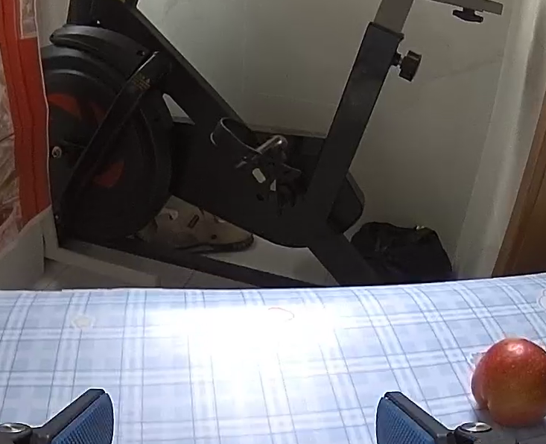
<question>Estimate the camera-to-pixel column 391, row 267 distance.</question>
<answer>126.3 cm or so.</answer>
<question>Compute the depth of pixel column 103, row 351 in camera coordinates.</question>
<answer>40.6 cm from the camera.</answer>
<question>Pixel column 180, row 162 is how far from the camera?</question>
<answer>Its depth is about 116.9 cm.</answer>
